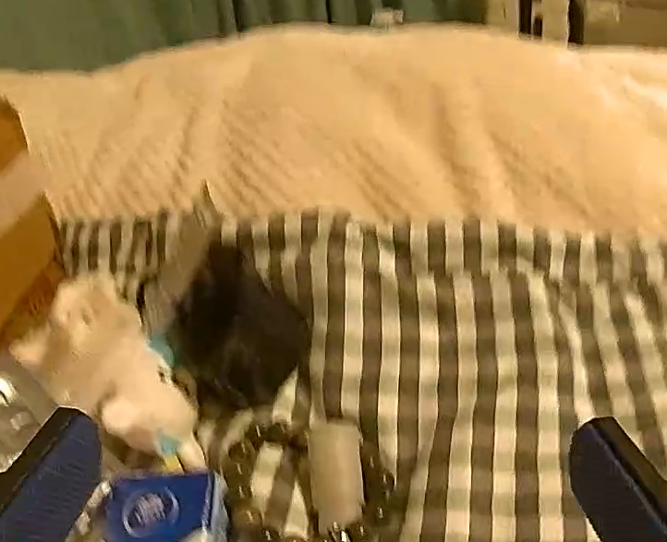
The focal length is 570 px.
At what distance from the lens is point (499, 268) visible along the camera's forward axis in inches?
11.23

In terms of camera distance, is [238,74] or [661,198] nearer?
[661,198]

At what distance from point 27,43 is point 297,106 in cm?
123.3

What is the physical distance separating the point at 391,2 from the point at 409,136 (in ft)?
6.432

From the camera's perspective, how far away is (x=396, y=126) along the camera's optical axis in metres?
0.367

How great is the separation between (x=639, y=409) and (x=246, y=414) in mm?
182

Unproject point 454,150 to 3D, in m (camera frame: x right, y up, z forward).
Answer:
(0.075, 0.075, 0.346)

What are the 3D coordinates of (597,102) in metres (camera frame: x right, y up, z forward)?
(0.191, 0.121, 0.369)

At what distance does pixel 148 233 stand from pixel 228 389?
0.448ft

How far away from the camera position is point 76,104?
51.4 cm

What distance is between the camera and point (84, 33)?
1466mm

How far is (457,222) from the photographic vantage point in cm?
30.4

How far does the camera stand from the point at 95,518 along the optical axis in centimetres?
22.2

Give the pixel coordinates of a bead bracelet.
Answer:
(306,496)

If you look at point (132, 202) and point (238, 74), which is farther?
point (238, 74)

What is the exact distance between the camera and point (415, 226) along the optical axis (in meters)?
0.307

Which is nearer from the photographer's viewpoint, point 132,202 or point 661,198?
point 661,198

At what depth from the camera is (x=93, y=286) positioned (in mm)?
251

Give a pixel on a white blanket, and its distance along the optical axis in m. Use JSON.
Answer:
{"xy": [430, 122], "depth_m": 0.364}
